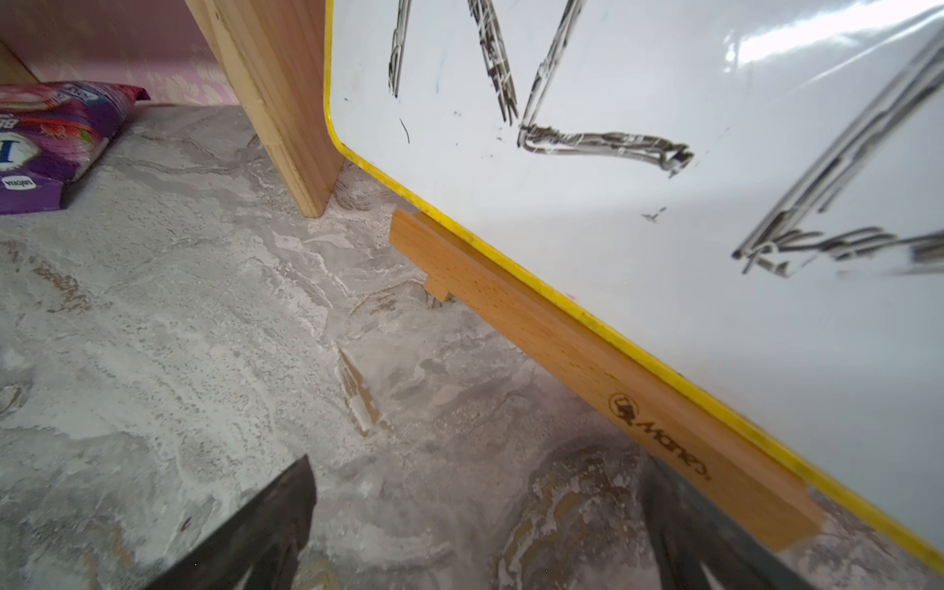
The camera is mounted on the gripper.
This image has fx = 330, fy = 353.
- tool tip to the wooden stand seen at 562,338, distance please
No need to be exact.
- approximately 6 centimetres
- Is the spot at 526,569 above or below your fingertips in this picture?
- below
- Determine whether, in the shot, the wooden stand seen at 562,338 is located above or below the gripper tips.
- above
